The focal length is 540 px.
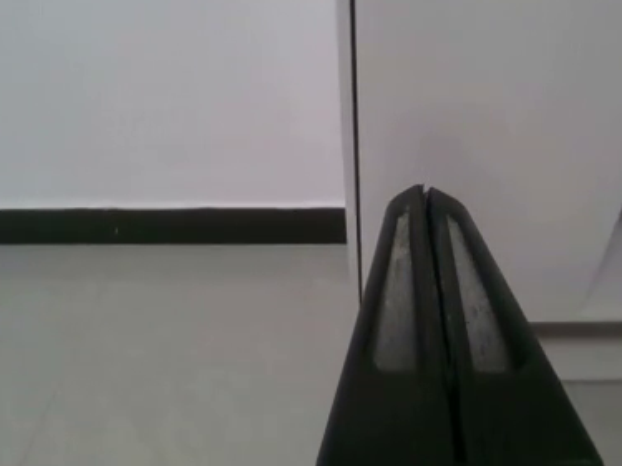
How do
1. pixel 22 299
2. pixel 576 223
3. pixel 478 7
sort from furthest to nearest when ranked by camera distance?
pixel 22 299, pixel 576 223, pixel 478 7

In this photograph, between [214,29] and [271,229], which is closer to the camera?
[214,29]

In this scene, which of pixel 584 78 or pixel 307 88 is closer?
pixel 584 78

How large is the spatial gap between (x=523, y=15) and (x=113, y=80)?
2.019 feet

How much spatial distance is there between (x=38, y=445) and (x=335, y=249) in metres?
0.519

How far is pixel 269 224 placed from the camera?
96.4 cm

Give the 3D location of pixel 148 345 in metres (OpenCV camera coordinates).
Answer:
(-0.246, 0.173, 0.872)

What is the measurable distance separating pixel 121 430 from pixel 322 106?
1.759ft

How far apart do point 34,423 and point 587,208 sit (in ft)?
2.541

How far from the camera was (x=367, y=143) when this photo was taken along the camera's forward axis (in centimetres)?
48.9

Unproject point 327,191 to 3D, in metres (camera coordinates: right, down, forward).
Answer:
(0.030, -0.070, 0.921)

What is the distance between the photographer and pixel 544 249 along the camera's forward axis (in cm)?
56.6

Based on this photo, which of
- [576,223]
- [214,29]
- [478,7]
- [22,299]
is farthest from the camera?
[22,299]

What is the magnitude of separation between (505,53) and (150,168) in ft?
2.134

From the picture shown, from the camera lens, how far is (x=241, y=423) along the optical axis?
0.768 metres

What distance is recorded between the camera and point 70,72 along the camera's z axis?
0.822m

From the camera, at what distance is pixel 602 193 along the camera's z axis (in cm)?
51.1

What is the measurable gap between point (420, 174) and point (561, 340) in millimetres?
418

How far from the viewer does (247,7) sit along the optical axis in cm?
72.9

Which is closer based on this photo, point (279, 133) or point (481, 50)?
point (481, 50)

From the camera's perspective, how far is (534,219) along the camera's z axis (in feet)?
1.771

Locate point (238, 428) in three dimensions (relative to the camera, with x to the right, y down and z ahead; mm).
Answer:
(-98, 269, 765)

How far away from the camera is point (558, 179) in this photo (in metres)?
0.504
